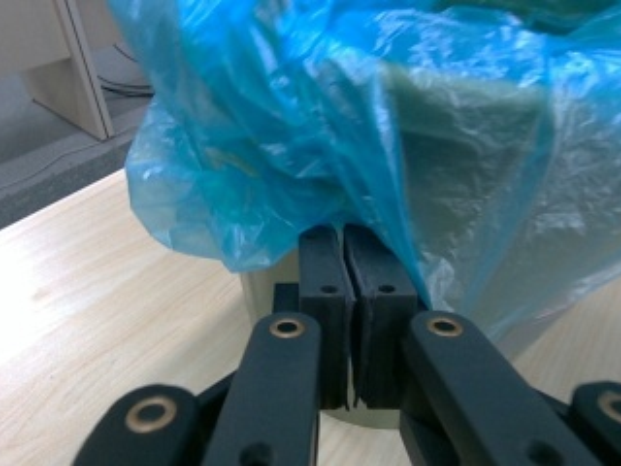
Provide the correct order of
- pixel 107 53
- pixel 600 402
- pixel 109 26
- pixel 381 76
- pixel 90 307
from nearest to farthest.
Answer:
pixel 600 402 → pixel 381 76 → pixel 90 307 → pixel 109 26 → pixel 107 53

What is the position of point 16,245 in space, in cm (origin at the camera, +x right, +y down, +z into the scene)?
(-22.1, 0.9, 31.2)

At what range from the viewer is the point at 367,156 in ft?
0.347

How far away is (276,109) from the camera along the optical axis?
0.366 ft

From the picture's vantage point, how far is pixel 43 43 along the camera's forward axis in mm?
1295

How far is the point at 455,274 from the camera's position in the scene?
118 millimetres

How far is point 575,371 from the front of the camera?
10.22 inches

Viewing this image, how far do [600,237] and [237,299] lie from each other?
8.55 inches

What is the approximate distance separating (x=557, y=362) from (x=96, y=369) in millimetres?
282

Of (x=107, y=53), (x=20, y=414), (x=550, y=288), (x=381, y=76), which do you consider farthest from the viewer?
(x=107, y=53)

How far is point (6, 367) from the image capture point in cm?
24.2

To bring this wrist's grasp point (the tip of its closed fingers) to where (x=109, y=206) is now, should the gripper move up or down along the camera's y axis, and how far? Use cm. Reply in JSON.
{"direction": "up", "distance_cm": 3.0}

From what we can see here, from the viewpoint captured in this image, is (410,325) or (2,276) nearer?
(410,325)

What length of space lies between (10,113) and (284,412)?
210.4 cm

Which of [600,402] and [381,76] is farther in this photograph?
[381,76]

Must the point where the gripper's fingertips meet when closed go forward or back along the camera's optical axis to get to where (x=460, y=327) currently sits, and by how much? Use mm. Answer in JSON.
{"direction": "back", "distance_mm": 41}

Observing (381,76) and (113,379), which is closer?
(381,76)

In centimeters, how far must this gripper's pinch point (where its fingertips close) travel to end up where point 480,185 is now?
4.3

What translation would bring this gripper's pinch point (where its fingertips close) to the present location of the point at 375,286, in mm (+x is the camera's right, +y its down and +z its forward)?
(4, 3, -32)

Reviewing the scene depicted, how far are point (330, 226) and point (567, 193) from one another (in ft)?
0.215

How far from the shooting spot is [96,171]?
1.438 metres

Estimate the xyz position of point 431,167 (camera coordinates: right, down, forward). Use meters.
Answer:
(0.031, -0.017, 0.109)

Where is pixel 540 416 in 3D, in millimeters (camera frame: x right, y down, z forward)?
(29, 23, 52)

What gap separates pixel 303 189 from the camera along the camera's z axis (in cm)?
11.0

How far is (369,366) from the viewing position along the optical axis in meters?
0.082

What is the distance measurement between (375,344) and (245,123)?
70mm

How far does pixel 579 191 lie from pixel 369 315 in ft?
0.249
